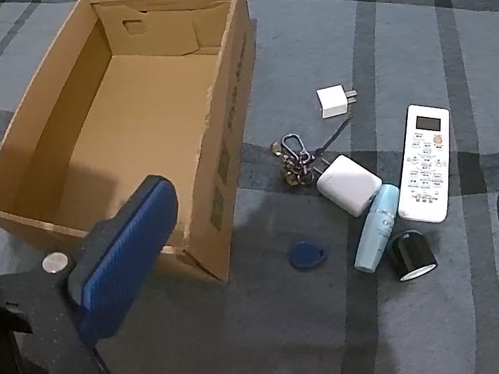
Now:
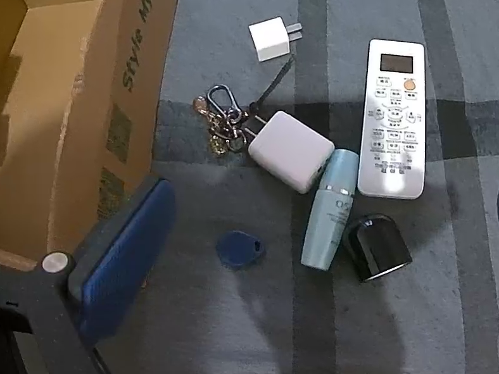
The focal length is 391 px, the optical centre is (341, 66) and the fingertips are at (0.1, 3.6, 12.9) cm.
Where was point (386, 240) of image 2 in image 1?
[418, 249]
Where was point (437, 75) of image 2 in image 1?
[459, 133]
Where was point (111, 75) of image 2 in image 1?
[222, 119]
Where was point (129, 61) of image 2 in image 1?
[231, 110]
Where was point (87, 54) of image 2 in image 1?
[211, 103]
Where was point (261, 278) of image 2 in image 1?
[322, 276]
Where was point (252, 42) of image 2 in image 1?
[319, 103]
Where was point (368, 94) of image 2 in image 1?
[406, 145]
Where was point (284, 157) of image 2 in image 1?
[344, 189]
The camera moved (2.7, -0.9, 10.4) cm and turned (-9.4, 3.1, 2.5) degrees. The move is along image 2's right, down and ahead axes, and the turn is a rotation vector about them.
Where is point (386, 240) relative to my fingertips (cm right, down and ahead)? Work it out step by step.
Same point in image 1: (418, 249)
Lens distortion: too large to triangulate
Depth by eye ~ 23.0 cm
Right of the camera ~ 2.9 cm
Down from the camera ~ 11.1 cm
From the fingertips = (right, down, depth) - fingertips = (2.9, 11.1, 23.0) - (0.1, 3.6, 12.9) = (2.8, 7.5, 10.1) cm
Between the fingers? no
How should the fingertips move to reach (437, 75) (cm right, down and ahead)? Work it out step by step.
Same point in image 1: (459, 133)
Lens distortion: too large to triangulate
Depth by eye ~ 32.7 cm
Right of the camera ~ 8.3 cm
Down from the camera ~ 0.8 cm
From the fingertips = (right, down, depth) - fingertips = (8.3, 0.8, 32.7) - (0.1, 3.6, 12.9) = (8.2, -2.8, 19.8) cm
Between the fingers? no
